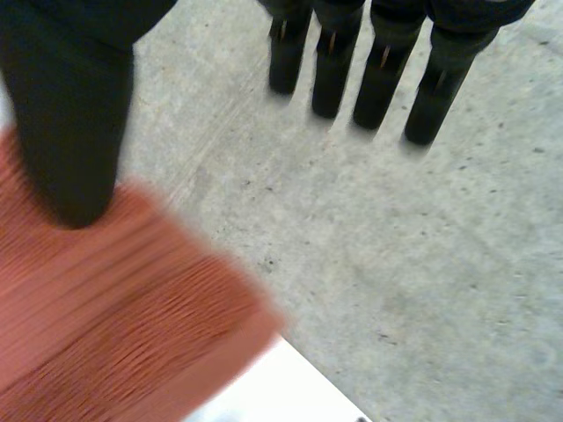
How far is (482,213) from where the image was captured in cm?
48.2

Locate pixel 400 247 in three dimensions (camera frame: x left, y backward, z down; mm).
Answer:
(-180, -509, 58)

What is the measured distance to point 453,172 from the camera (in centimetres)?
49.2

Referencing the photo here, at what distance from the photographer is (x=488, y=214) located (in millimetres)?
480

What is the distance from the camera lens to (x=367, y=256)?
52.1 cm

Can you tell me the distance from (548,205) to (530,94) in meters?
0.15

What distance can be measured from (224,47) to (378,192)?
0.35 metres

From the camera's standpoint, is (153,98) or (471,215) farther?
(153,98)

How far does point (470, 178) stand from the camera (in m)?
0.49

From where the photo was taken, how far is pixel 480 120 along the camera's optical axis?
1.587 feet

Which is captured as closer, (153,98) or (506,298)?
(506,298)

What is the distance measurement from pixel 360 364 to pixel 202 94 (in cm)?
50.5

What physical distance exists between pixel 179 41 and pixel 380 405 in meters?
0.68

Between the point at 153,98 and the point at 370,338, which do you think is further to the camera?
the point at 153,98

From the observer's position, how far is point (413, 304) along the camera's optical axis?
50.3 centimetres

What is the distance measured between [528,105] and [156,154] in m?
0.58

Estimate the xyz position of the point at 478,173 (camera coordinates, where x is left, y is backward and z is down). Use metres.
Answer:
(-0.282, -0.483, -0.048)

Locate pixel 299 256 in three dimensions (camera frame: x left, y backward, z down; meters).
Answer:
(-0.033, -0.546, 0.076)

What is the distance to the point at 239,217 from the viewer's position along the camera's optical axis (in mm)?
572

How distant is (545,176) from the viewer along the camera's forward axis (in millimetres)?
462

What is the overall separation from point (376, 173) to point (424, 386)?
0.32m
